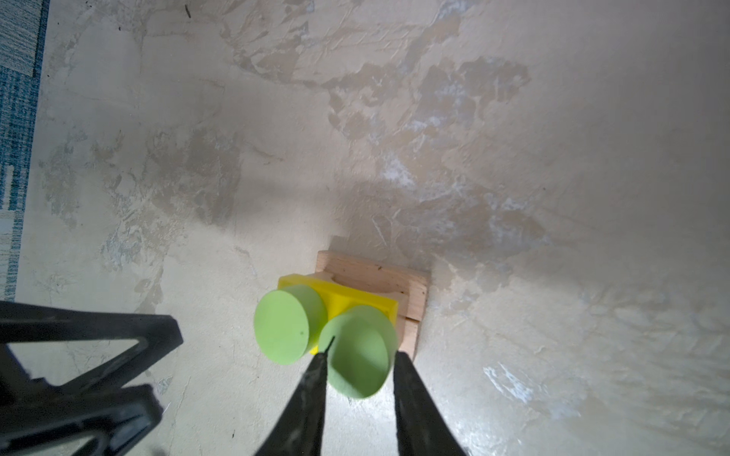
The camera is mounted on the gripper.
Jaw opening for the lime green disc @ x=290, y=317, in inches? 1.3 inches, roughly.
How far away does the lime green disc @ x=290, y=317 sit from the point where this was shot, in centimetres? That's 11.0 centimetres.
